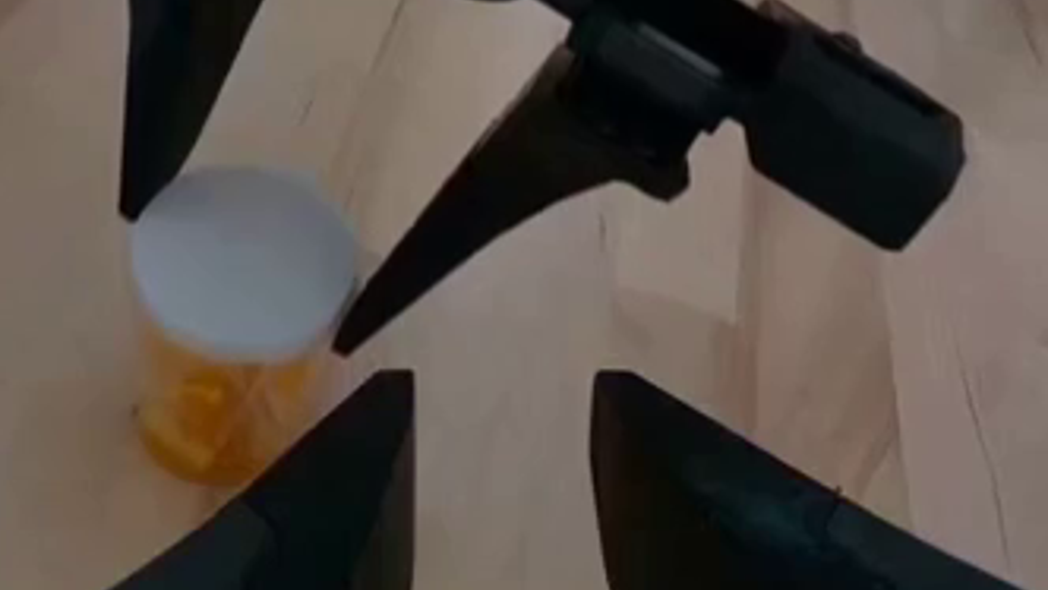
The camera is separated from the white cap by 0.201 m.
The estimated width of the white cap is 0.043 m.
